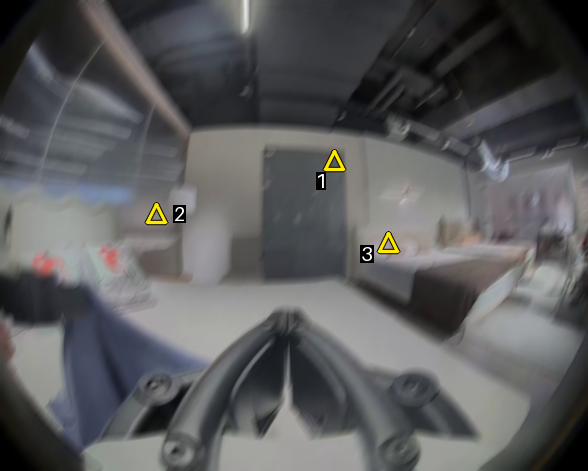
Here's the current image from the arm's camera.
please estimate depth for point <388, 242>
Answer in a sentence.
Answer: The camera is separated from point <388, 242> by 8.9 feet.
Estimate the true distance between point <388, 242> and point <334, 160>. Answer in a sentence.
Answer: Point <388, 242> and point <334, 160> sit about 5.5 feet from each other.
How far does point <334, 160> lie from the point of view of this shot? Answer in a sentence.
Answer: Point <334, 160> lies at roughly 10.0 feet from the camera.
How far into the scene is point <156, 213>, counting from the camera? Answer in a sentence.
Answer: Relative to the camera, point <156, 213> sits at a depth of 6.4 feet.
